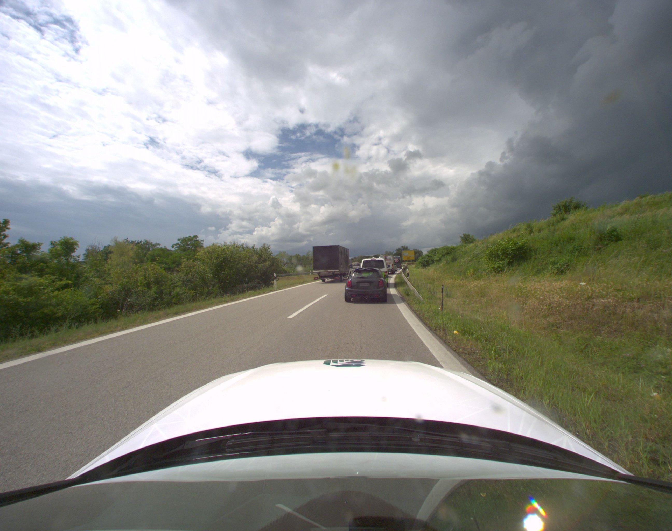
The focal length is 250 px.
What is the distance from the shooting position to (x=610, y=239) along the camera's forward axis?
12.4 metres

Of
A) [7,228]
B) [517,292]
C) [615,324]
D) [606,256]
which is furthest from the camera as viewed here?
[7,228]

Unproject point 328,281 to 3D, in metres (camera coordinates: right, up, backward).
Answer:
(-1.18, -1.66, -23.68)

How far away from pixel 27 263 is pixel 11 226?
297cm

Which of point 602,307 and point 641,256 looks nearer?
point 602,307

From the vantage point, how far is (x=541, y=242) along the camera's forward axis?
1623 cm

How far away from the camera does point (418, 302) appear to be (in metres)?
9.10

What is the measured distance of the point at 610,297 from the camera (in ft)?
19.4

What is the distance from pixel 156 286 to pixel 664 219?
27.3 m

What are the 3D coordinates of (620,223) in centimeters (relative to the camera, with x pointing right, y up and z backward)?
(1498, 212, -1345)

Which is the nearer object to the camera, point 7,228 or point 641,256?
point 641,256

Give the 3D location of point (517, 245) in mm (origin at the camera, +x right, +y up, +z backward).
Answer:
(11429, 1149, -16226)

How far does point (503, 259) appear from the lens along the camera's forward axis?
17.2 meters

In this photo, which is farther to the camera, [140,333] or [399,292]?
[399,292]

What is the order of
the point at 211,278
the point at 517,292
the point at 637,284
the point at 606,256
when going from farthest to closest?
the point at 211,278 → the point at 606,256 → the point at 517,292 → the point at 637,284

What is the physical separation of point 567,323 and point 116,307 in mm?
18130

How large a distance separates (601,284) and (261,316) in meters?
9.42

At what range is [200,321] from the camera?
722cm

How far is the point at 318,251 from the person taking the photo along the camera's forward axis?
70.6ft

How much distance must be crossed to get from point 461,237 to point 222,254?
2550 inches

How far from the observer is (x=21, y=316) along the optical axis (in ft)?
28.3

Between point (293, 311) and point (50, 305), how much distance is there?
30.6 feet

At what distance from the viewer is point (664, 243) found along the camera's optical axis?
981 centimetres
